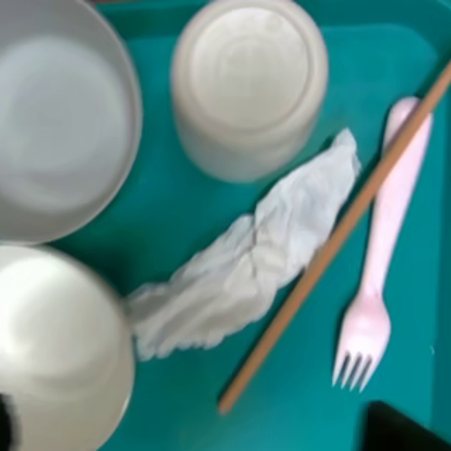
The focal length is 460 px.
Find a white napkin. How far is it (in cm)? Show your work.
Pixel: (191, 310)
Opposite edges: (231, 226), (278, 287)
Size in the image = sqrt((278 - 231)**2 + (287 - 226)**2) = 77 px
Real size ~ 4.1 cm
Depth = focal length * real size / size in the image = 460 * 4.1 / 77 = 24.5 cm
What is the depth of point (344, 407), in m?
0.263
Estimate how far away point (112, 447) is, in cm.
28.2
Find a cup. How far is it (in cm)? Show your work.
Pixel: (250, 54)
Opposite edges: (173, 91), (325, 91)
Size in the image = 325 - 173 = 152 px
Real size ~ 5.5 cm
Depth = focal length * real size / size in the image = 460 * 5.5 / 152 = 16.6 cm
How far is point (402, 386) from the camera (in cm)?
25.7
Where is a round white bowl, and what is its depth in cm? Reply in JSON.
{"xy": [19, 112], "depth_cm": 25.4}
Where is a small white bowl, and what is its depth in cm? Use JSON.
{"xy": [19, 331], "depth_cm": 27.1}
